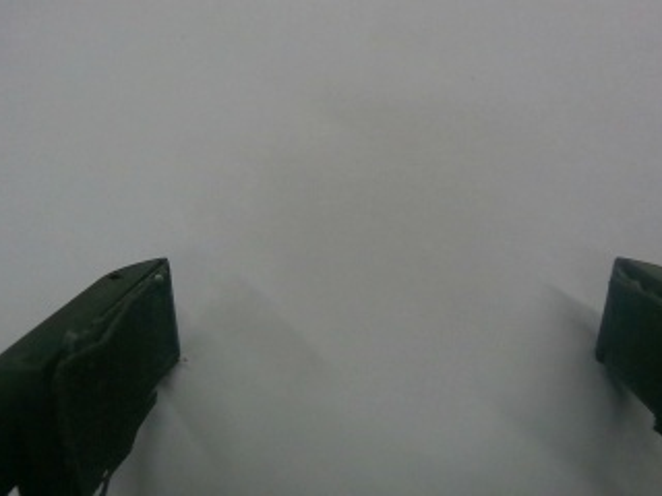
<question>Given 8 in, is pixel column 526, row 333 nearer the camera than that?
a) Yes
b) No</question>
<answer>a</answer>
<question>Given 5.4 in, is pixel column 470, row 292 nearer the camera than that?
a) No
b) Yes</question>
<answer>b</answer>
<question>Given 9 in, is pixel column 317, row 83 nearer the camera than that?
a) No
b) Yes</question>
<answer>b</answer>
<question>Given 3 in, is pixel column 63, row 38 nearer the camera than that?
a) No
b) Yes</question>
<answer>a</answer>
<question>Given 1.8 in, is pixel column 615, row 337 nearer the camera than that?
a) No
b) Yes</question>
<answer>a</answer>
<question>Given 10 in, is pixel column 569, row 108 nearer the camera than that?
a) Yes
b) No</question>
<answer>a</answer>
